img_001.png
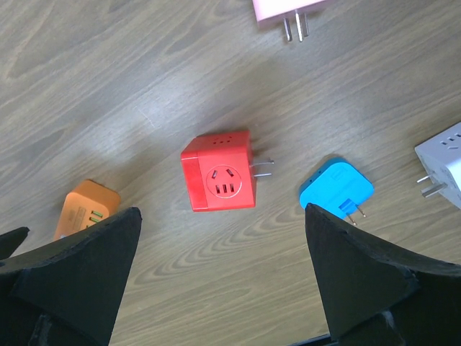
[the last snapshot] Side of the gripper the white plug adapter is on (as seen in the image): right
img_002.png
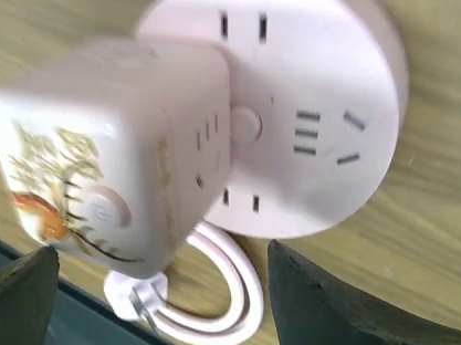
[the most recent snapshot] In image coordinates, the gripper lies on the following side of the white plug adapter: right.
